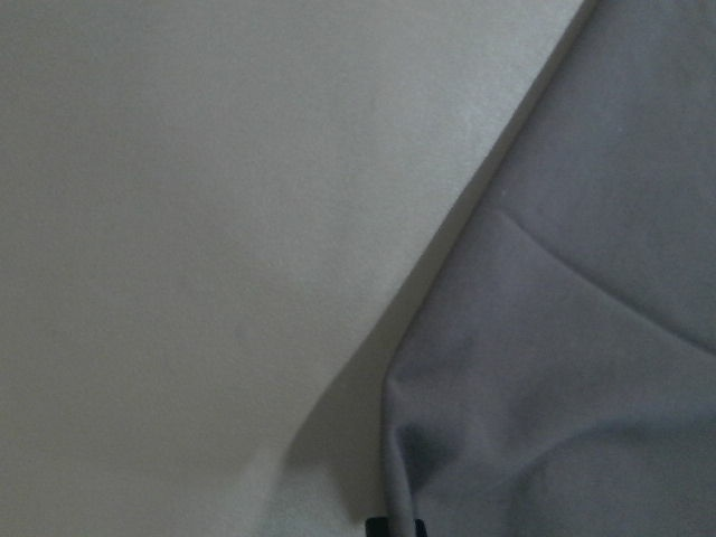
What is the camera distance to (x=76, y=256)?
0.17 meters

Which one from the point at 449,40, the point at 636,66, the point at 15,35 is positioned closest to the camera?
the point at 15,35

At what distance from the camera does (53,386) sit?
16.9cm

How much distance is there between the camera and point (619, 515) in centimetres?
20.1

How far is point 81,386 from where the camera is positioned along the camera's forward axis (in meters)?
0.17

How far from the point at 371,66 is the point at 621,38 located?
4.58 inches

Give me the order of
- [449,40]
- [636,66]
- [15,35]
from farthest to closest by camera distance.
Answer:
[636,66], [449,40], [15,35]

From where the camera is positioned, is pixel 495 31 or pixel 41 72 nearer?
pixel 41 72

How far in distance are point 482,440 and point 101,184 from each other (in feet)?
0.52

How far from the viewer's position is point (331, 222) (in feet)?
0.64

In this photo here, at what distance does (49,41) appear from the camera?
0.17 meters

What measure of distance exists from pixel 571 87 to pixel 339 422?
16.9 centimetres

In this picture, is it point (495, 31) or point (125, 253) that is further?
point (495, 31)

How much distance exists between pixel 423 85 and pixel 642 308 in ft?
0.42

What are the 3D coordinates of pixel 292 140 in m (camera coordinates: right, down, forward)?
(-0.024, -0.048, 0.190)

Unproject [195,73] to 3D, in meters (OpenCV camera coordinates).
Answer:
(-0.057, -0.069, 0.182)

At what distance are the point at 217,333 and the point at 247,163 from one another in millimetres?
61

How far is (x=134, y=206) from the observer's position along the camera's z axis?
17.6 centimetres

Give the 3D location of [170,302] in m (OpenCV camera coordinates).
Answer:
(-0.064, 0.011, 0.179)

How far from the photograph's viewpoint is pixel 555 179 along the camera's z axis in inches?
8.56

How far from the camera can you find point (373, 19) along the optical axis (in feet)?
0.65

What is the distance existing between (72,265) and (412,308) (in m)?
0.12
